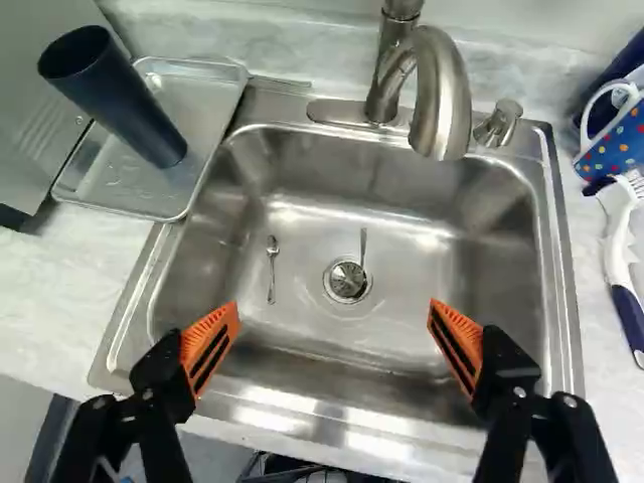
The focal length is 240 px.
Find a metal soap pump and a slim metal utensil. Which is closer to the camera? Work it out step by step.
Metal soap pump: at (499, 123), depth ≈ 37.4 cm
Slim metal utensil: at (362, 246), depth ≈ 56.2 cm
Compare the depths: 37.4 < 56.2
Answer: metal soap pump
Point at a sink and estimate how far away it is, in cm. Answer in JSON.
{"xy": [462, 258], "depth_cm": 52.5}
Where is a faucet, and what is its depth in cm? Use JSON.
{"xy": [442, 97], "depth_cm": 18.8}
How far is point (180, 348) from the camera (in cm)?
12.3
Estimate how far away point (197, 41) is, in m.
0.432
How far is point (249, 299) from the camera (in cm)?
52.6
